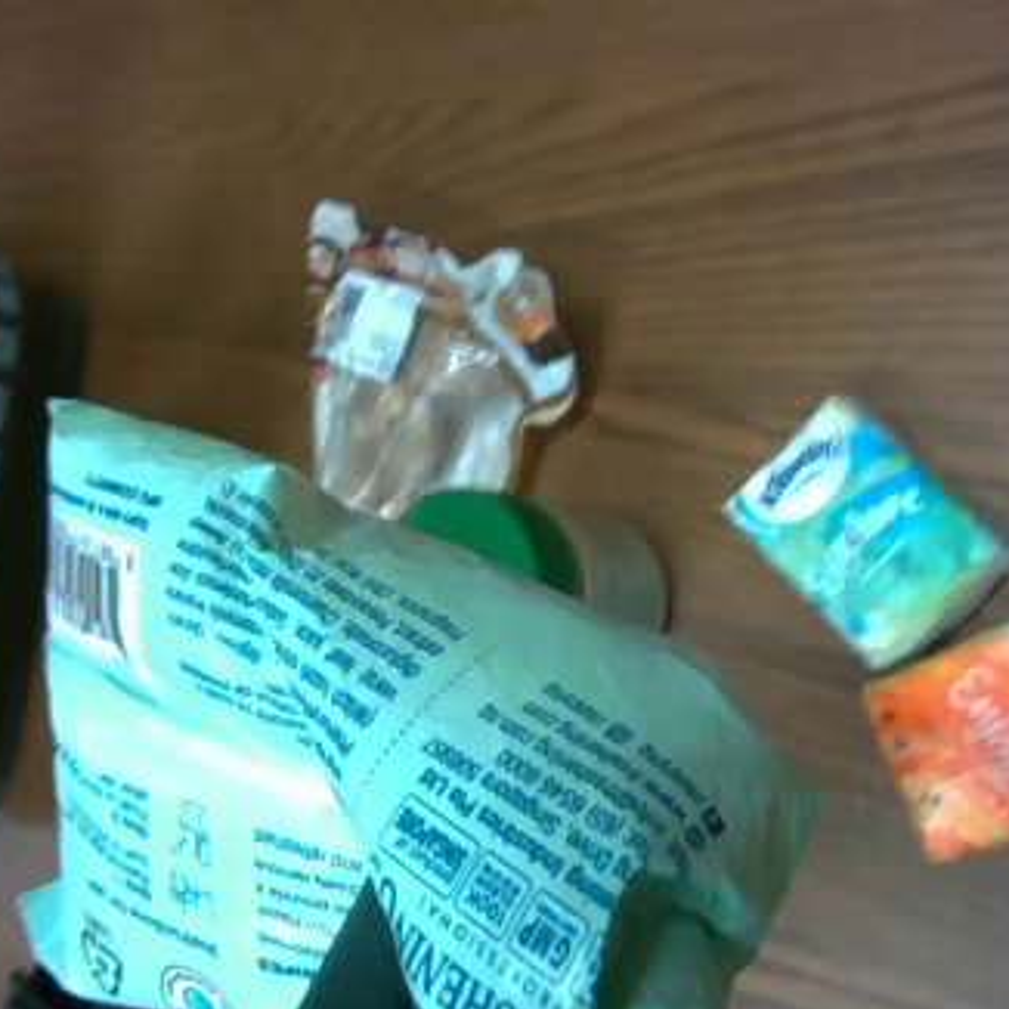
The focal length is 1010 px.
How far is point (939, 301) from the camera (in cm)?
31.6
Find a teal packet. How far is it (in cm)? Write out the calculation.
Position in the image: (852, 524)
Edge pixels: (779, 448), (955, 623)
Apparent size = √((955 - 779)² + (623 - 448)²) = 248 px
Physical size ≈ 7.4 cm
Distance = focal length · physical size / apparent size = 1010 · 7.4 / 248 = 30.1 cm
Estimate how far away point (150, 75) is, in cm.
58.7
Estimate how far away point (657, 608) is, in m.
0.353
